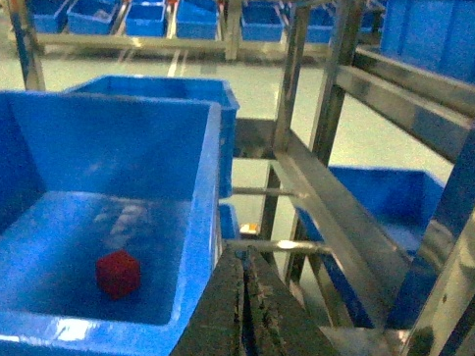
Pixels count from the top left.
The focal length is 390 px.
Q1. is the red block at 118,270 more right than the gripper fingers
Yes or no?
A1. no

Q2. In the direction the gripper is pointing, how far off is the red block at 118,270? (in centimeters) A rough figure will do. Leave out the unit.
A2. 23

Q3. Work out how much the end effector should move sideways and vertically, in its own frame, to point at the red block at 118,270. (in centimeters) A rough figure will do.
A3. left 11, down 24

